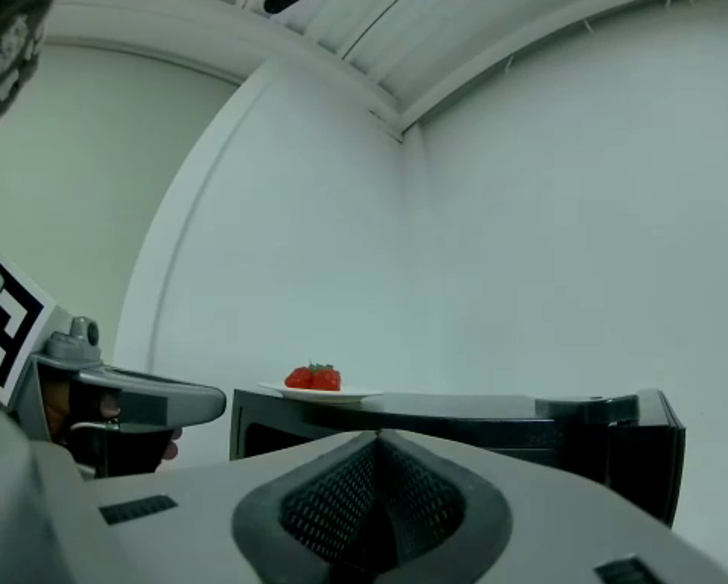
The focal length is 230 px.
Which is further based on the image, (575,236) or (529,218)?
(529,218)

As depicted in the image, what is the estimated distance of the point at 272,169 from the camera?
0.870 meters

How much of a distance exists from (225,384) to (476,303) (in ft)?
2.996

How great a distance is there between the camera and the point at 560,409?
11.2cm

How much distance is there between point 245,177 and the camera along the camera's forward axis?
0.796 m

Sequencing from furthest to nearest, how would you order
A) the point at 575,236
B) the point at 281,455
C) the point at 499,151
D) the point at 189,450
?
the point at 499,151 → the point at 575,236 → the point at 189,450 → the point at 281,455

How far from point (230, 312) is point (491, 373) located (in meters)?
0.904

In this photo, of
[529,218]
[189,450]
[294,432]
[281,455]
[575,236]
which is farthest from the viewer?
[529,218]

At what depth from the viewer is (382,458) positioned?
88 mm

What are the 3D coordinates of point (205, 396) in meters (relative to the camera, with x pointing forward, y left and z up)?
(0.135, 0.110, -0.068)

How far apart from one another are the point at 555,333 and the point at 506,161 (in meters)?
0.773

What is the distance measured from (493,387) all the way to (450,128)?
55.70 inches

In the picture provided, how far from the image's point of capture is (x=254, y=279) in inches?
28.88

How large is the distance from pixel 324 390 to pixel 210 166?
905 millimetres

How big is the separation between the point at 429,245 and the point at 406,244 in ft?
0.467

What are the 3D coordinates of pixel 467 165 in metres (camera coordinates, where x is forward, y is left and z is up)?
(1.048, -0.506, 0.655)

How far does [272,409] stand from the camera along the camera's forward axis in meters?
0.203

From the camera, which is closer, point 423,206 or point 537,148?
point 537,148

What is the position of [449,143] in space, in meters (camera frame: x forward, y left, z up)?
(1.188, -0.469, 0.867)

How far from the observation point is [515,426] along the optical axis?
0.122 metres

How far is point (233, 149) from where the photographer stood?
0.789 meters

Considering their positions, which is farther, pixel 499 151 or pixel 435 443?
pixel 499 151

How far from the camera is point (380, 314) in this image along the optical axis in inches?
38.54
